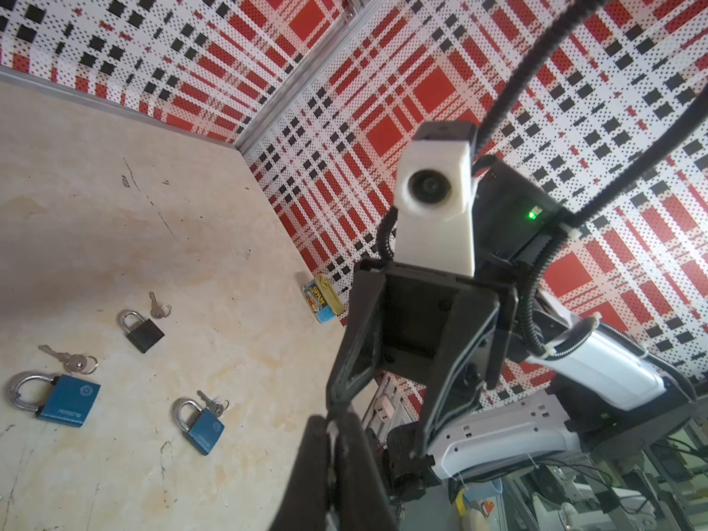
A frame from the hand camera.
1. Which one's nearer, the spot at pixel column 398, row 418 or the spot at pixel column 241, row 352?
spot at pixel column 241, row 352
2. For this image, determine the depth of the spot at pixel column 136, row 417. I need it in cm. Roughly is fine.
31
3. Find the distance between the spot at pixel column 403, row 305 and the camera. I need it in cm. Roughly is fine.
19
